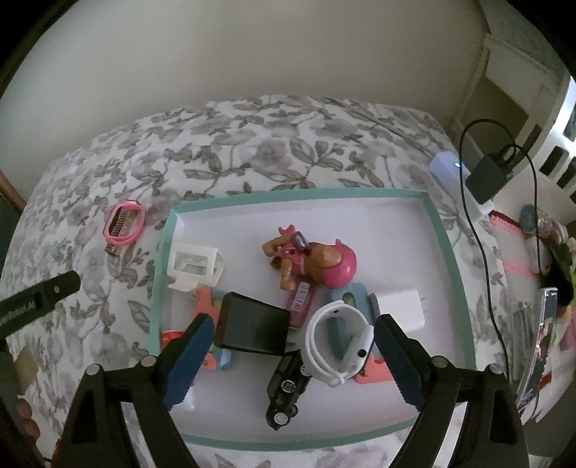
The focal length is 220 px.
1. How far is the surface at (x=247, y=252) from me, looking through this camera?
22.0 centimetres
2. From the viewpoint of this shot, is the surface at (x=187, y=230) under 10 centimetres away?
no
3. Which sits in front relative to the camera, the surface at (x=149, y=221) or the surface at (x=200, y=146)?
the surface at (x=149, y=221)
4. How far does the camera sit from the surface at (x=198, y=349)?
8.6 centimetres
